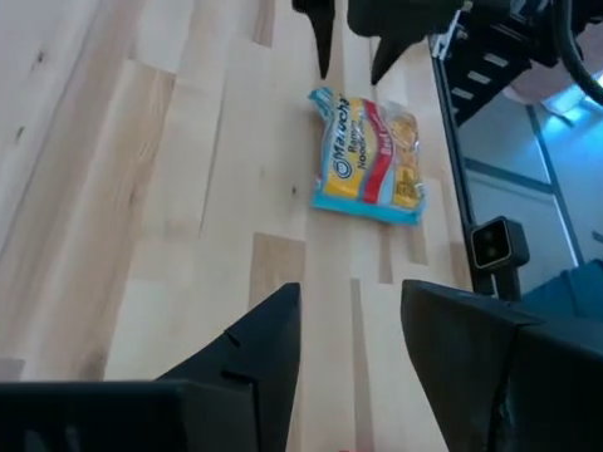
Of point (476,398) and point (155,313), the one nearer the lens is point (476,398).
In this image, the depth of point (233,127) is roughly 381 millimeters.
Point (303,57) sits 467 millimeters from the camera.
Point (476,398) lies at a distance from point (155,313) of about 253 millimeters.
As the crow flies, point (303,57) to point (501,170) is 2081 millimeters.
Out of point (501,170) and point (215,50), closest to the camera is point (215,50).
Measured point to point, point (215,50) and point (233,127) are 96 millimeters apart.
